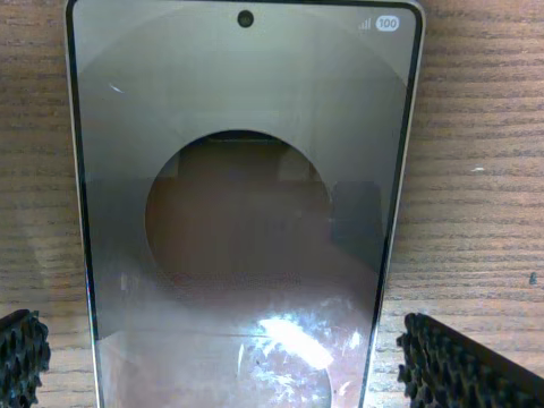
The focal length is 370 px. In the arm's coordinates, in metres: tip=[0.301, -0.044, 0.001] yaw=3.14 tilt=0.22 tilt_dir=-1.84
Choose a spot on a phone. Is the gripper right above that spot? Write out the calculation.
Phone: pixel (243, 96)
Going straight down, the gripper lands at: (227, 324)
Error right in the picture ≈ 0.003 m
Error up in the picture ≈ 0.060 m
Picture right, in the arm's axes = (cos(yaw), sin(yaw)) = (cos(3.14), sin(3.14)) = (-1.000, 0.002)
Picture up, in the arm's axes = (-sin(yaw), cos(yaw)) = (-0.002, -1.000)
Move = error right × picture right + error up × picture up = 0.003 × (-1.000, 0.002) + 0.060 × (-0.002, -1.000) = (-0.003, -0.060) m
Target = tip + move = (0.301, -0.044) + (-0.003, -0.060) = (0.298, -0.104) m
Length of the move = √((-0.003)² + (-0.060)²) = 0.060 m
Lined up (within 0.02 m)? 0.060 ≥ 0.02, so no
